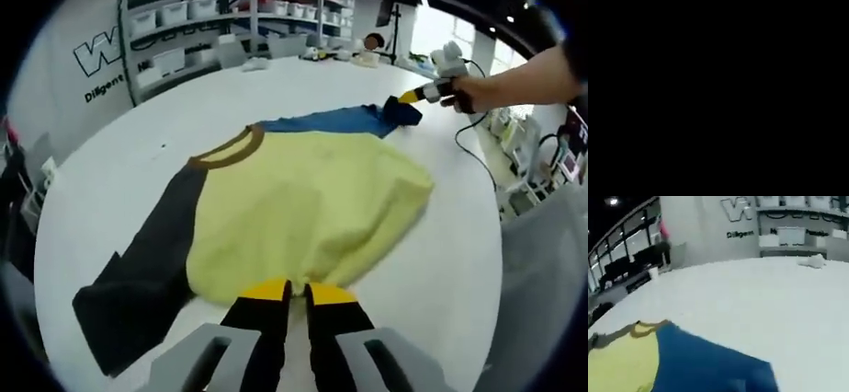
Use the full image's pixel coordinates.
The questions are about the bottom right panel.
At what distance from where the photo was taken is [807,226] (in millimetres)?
1978

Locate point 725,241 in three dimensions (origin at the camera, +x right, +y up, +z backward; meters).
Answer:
(0.102, 0.940, -2.559)

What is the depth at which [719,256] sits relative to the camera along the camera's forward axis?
8.861 ft

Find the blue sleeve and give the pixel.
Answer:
[707,372]

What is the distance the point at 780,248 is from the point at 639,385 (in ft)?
6.461

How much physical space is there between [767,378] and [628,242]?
4.831 m

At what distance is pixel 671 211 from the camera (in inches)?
92.84

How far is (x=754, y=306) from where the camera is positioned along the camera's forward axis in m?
0.355

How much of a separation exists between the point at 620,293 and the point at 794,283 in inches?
94.34

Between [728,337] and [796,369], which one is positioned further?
[728,337]

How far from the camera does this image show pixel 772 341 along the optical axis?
23.3 cm

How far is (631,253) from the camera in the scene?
3818 mm

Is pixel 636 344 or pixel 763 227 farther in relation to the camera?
pixel 763 227

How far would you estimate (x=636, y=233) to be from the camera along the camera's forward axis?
3.504 metres

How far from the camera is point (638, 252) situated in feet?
11.011

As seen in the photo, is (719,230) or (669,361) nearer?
(669,361)

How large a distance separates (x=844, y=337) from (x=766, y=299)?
22.0cm

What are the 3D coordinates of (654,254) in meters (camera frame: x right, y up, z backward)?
(-1.270, 0.847, -2.762)
